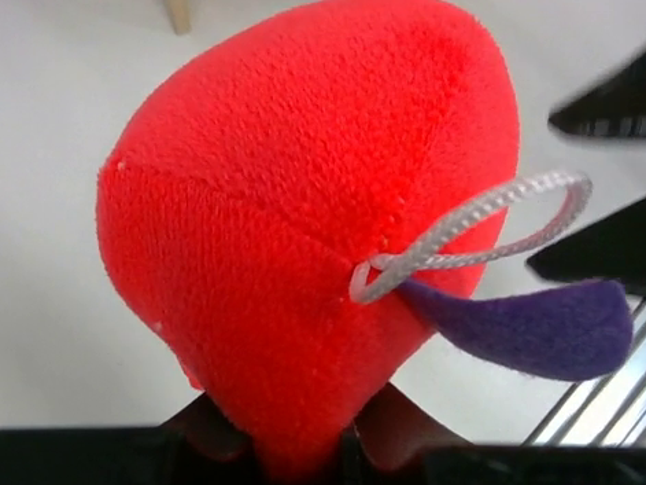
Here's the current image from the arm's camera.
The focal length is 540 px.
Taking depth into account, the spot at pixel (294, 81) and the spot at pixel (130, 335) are 40.8 centimeters apart.
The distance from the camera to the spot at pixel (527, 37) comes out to 56.7 centimeters.
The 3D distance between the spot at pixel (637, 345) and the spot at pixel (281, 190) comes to 53.0 centimeters.
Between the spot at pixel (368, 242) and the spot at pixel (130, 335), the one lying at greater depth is the spot at pixel (130, 335).
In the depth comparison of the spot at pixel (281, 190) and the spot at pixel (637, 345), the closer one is the spot at pixel (281, 190).
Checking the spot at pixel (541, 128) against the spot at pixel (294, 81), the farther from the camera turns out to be the spot at pixel (541, 128).
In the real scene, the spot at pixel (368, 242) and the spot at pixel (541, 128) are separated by 51.9 centimeters, point to point.
